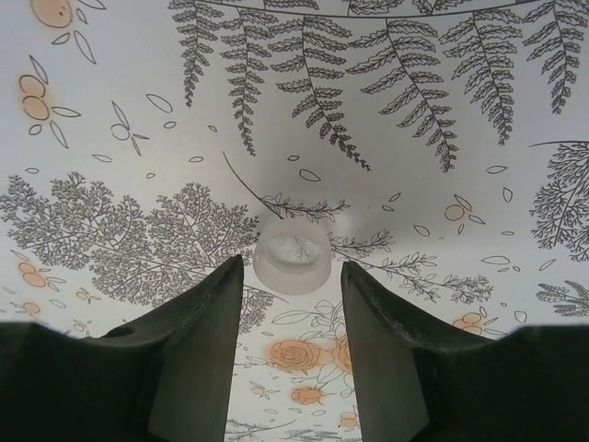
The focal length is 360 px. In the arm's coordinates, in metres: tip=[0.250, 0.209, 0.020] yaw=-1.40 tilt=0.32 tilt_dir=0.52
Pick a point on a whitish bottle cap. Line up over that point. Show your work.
Whitish bottle cap: pixel (292, 257)
Spot straight below the gripper: (295, 249)
Gap right in the picture ≈ -0.002 m
Gap up in the picture ≈ -0.004 m
Picture right, in the arm's axes = (cos(yaw), sin(yaw)) = (cos(-1.40), sin(-1.40)) = (0.170, -0.985)
Picture up, in the arm's axes = (-sin(yaw), cos(yaw)) = (0.985, 0.170)
Move = gap right · picture right + gap up · picture up = -0.002 · (0.170, -0.985) + (-0.004) · (0.985, 0.170) = (-0.004, 0.001) m
Goal = tip + move = (0.250, 0.209) + (-0.004, 0.001) = (0.246, 0.210) m
Distance to move = √((-0.004)² + 0.001²) = 0.004 m
Lined up before the move (within 0.02 m)? 0.004 < 0.02, so yes
